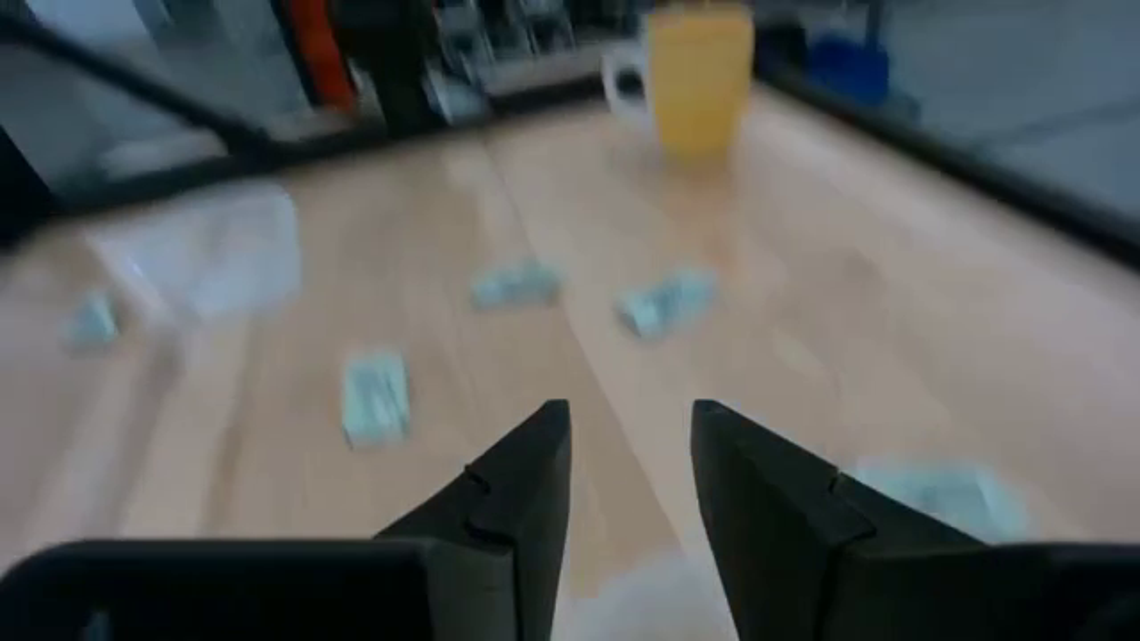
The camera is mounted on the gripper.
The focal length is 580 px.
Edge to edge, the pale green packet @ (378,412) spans 1.4 inches.
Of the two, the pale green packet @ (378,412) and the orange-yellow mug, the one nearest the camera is the pale green packet.
